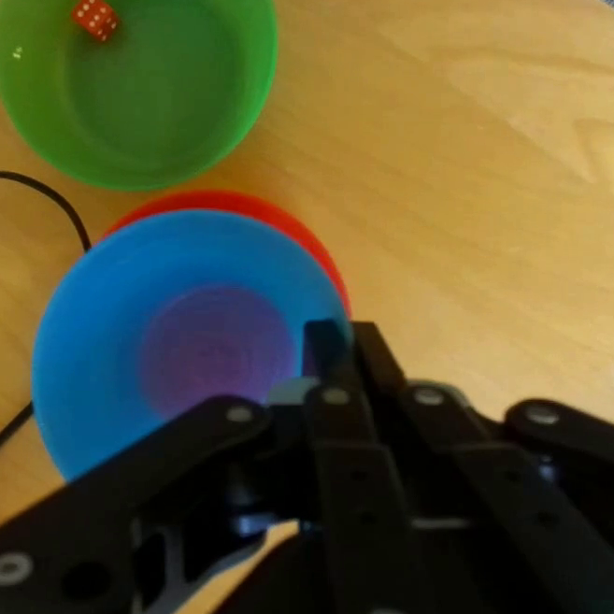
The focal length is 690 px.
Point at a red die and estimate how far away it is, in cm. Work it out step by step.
Position in the image: (95, 18)
Endpoints: (79, 2), (113, 32)
Size in the image = √((113 − 79)² + (32 − 2)²) = 45 px
Actual size ≈ 2.0 cm
Depth = focal length × actual size / size in the image = 690 × 2.0 / 45 = 30.7 cm
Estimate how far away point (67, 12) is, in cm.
31.7
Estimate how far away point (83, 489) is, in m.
0.099
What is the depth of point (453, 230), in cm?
31.8
